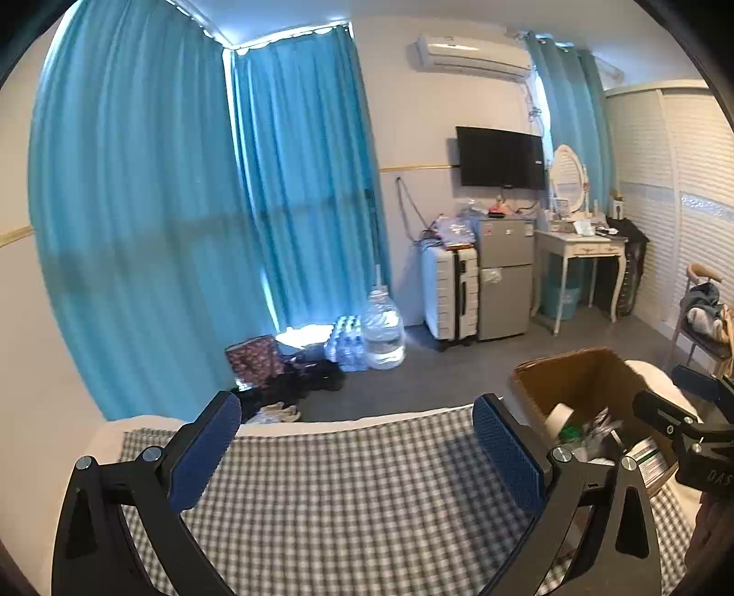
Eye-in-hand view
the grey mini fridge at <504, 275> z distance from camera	1.553 meters.
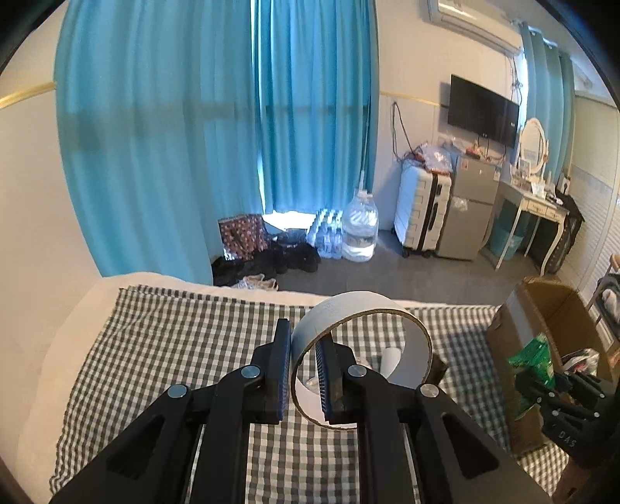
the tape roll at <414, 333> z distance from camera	0.120 meters.
